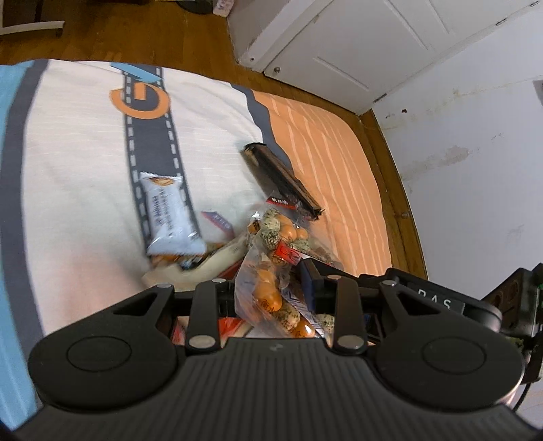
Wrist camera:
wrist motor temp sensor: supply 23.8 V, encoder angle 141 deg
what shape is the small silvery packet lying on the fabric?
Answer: roughly rectangular
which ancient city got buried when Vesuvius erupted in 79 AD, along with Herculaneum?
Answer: Pompeii
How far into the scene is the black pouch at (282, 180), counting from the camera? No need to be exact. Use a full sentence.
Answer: In camera coordinates, the black pouch at (282, 180) has a depth of 312 mm.
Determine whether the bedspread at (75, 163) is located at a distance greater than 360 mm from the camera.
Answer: No.
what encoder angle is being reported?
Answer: The encoder angle is 141 deg.
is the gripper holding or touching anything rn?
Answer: Yes, it has a clear plastic bag with orange and brown bits inside between its jaws.
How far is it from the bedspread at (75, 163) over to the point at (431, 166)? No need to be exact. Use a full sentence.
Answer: The distance from the bedspread at (75, 163) to the point at (431, 166) is 1590 mm.
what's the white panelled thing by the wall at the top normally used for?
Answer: closing off a doorway
